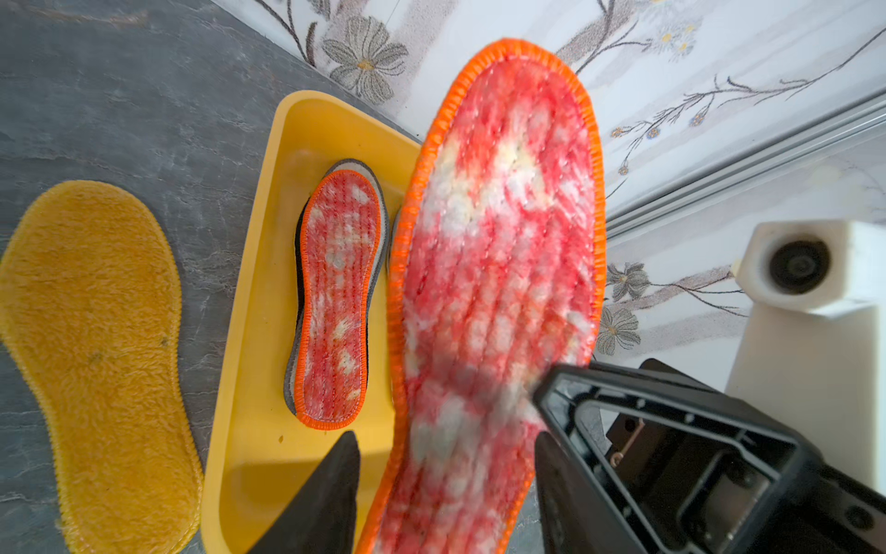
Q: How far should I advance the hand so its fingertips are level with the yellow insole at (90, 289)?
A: 11.0 centimetres
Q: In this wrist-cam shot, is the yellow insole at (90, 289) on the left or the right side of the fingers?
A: left
